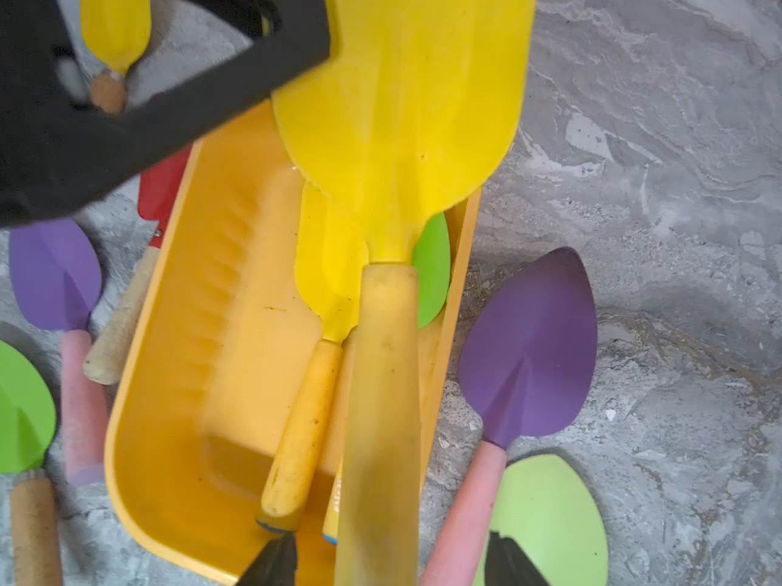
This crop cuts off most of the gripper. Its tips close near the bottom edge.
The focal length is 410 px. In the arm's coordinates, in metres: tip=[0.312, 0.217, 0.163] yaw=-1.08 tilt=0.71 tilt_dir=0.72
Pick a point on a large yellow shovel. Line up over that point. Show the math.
Large yellow shovel: pixel (404, 94)
Going straight down, the gripper lands at: (407, 543)
Error right in the picture ≈ 0.002 m
Error up in the picture ≈ 0.116 m
Picture right, in the arm's axes = (cos(yaw), sin(yaw)) = (cos(-1.08), sin(-1.08)) = (0.471, -0.882)
Picture up, in the arm's axes = (-sin(yaw), cos(yaw)) = (0.882, 0.471)
Move = error right × picture right + error up × picture up = 0.002 × (0.471, -0.882) + 0.116 × (0.882, 0.471) = (0.103, 0.053) m
New position = tip + move = (0.312, 0.217) + (0.103, 0.053) = (0.415, 0.270) m
Distance to move = √(0.103² + 0.053²) = 0.116 m
Lined up to begin with (within 0.02 m)? 0.116 ≥ 0.02, so no
